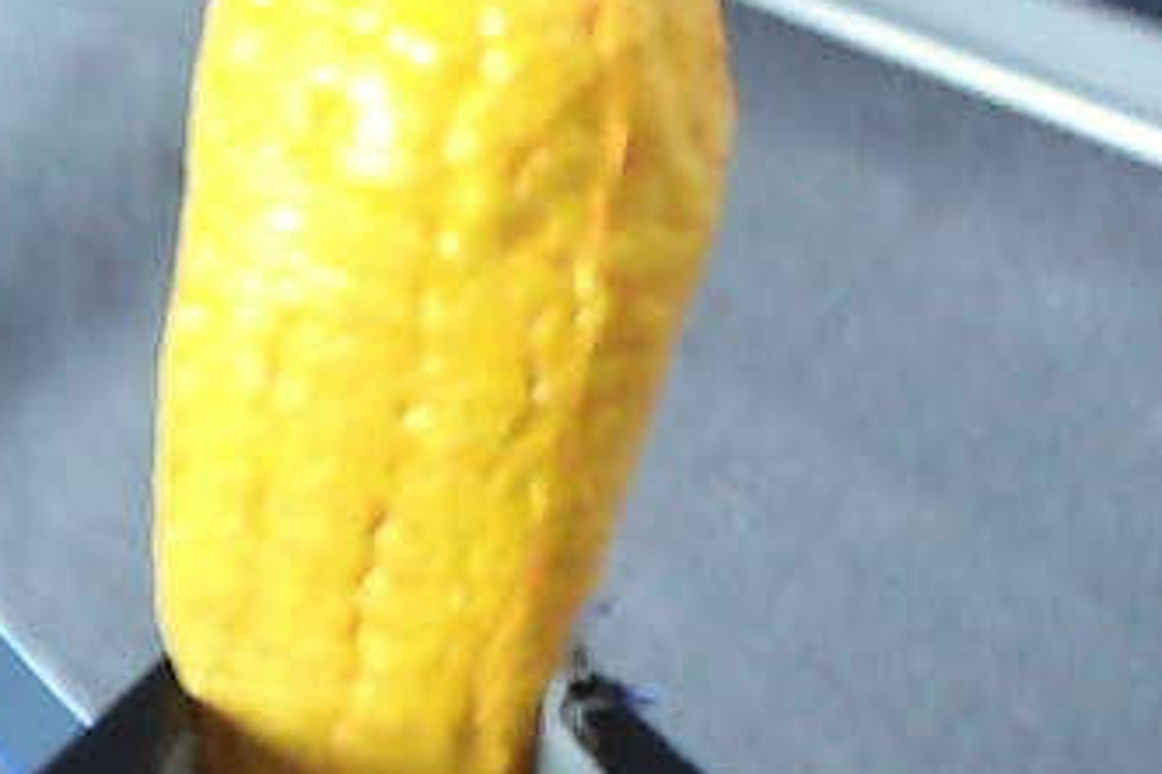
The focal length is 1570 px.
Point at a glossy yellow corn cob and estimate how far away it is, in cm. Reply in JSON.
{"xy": [435, 330], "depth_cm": 10.5}
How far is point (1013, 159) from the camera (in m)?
0.41
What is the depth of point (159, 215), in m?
0.52
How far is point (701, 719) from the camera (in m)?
0.38
